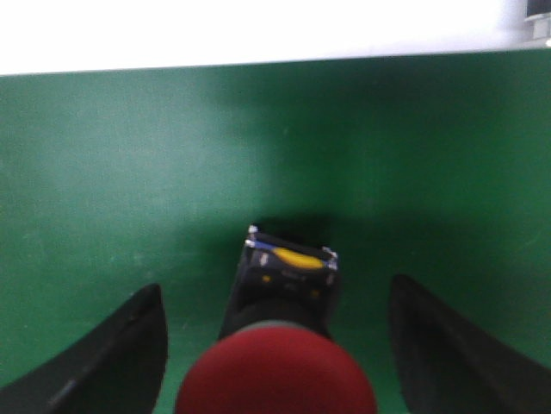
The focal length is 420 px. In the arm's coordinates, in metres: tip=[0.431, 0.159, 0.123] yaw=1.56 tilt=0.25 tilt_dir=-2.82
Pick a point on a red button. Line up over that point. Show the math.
Red button: at (278, 379)
Spot straight below the gripper: (281, 312)
Error right in the picture ≈ 0.002 m
Error up in the picture ≈ 0.002 m
Picture right, in the arm's axes = (cos(yaw), sin(yaw)) = (cos(1.56), sin(1.56)) = (0.011, 1.000)
Picture up, in the arm's axes = (-sin(yaw), cos(yaw)) = (-1.000, 0.011)
Move = error right * picture right + error up * picture up = 0.002 * (0.011, 1.000) + 0.002 * (-1.000, 0.011) = (-0.002, 0.002) m
Target = tip + move = (0.431, 0.159) + (-0.002, 0.002) = (0.429, 0.161) m
Distance to move = sqrt((-0.002)^2 + 0.002^2) = 0.003 m
Lined up before the move (within 0.02 m)? 0.003 < 0.02, so yes
